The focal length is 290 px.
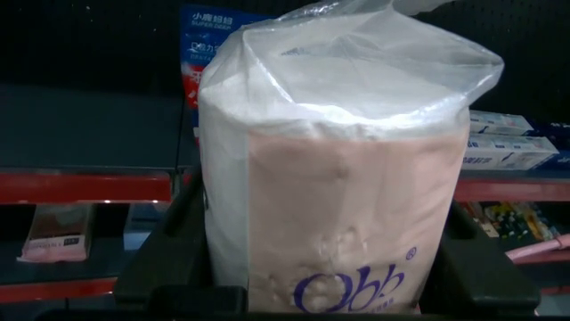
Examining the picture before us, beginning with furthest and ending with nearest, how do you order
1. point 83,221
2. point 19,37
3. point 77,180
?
point 83,221 > point 19,37 > point 77,180

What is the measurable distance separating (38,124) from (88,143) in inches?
2.80

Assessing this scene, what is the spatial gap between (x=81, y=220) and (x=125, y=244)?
0.114 m

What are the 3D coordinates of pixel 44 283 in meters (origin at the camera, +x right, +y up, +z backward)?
(-0.515, -0.270, -0.650)

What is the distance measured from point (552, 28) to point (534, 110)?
21.3cm

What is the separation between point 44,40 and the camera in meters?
0.471

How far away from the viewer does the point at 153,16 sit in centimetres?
49.8

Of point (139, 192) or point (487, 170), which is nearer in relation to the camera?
point (139, 192)

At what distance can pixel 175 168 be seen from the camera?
38.2 centimetres

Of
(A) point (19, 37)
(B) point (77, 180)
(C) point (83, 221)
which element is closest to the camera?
(B) point (77, 180)

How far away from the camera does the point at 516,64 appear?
69.7 centimetres

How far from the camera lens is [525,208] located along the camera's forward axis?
1041mm

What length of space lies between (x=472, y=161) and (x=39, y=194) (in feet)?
2.009

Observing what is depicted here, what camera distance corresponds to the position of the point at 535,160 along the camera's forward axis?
0.518 metres

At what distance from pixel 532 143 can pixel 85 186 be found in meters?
0.693

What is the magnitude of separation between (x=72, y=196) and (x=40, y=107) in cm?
14.4

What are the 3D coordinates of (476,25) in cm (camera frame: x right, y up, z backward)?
(41.3, 28.4, -61.4)

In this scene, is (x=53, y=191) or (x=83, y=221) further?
(x=83, y=221)

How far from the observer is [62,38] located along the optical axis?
0.479m

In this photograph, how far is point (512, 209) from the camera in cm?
102.5

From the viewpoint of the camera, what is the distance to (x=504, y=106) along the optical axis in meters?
0.734

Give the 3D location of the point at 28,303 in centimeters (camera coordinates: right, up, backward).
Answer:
(-58.5, -33.3, -69.4)

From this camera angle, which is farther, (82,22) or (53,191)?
(82,22)
